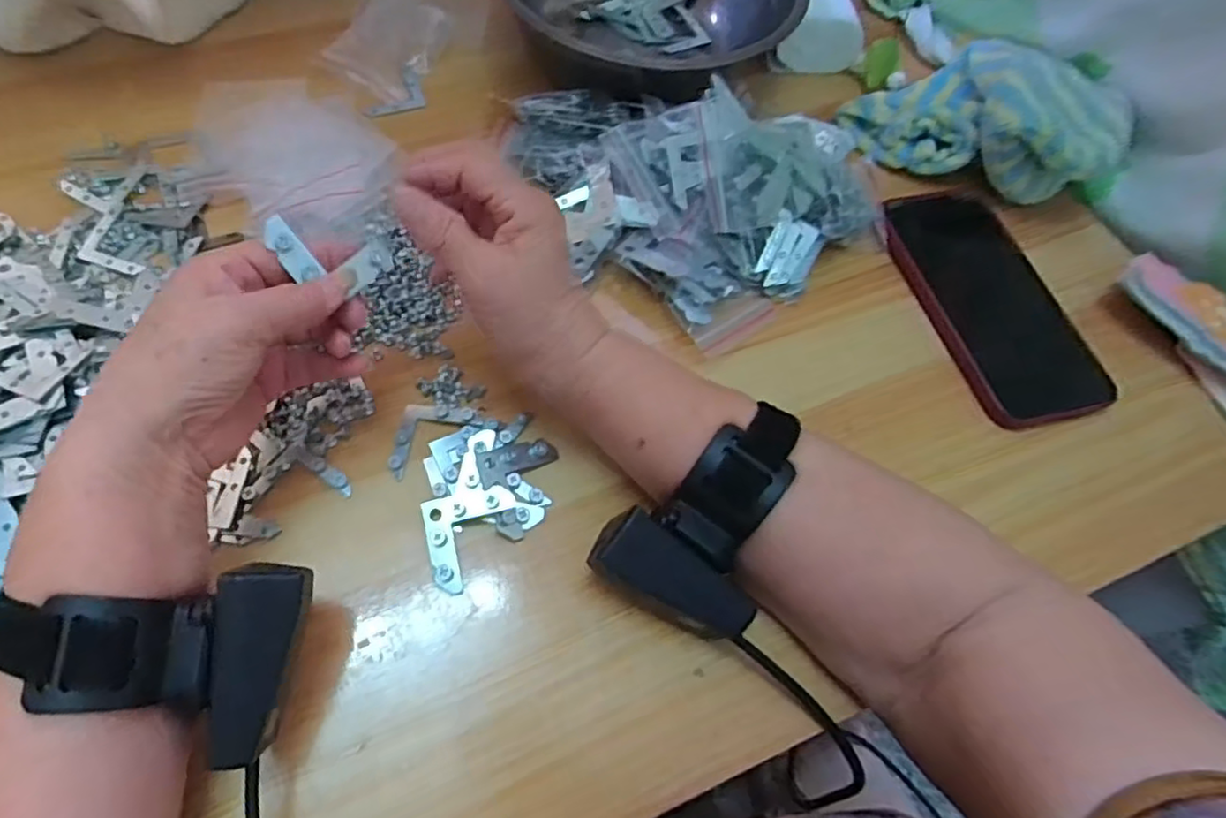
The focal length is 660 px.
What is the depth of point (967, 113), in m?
0.425
